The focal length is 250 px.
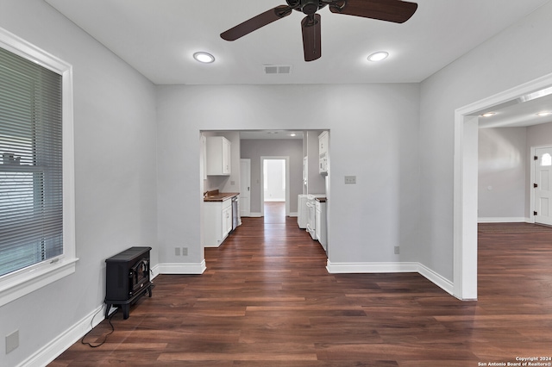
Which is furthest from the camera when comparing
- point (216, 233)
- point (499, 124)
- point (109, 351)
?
point (499, 124)

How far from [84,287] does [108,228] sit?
1.78ft

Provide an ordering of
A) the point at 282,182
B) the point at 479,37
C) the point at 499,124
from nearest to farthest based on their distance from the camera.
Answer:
the point at 479,37
the point at 499,124
the point at 282,182

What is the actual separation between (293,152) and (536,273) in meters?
6.70

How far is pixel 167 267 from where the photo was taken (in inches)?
138

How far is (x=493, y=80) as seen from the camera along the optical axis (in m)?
2.30

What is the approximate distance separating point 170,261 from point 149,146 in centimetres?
162

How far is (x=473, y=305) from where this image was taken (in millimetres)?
2598

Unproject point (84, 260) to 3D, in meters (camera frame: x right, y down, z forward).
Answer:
(-1.66, 0.67, 2.17)

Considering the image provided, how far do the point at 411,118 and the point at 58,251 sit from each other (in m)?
4.13

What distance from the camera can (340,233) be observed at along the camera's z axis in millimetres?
3490

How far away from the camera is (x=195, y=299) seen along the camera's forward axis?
9.18ft

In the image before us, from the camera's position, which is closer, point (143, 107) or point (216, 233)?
point (143, 107)

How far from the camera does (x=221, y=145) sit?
6.16 meters

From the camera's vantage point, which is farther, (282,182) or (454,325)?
(282,182)

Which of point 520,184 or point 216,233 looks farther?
point 520,184

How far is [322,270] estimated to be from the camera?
360 cm

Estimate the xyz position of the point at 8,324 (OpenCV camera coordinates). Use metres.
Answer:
(-1.68, 0.88, 1.57)

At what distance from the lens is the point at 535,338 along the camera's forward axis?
2062 millimetres

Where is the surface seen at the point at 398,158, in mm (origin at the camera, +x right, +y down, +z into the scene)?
(1690, -352, 3463)

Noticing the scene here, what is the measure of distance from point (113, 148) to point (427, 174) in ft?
12.3

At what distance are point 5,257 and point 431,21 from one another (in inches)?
138

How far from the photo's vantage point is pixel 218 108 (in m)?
3.43
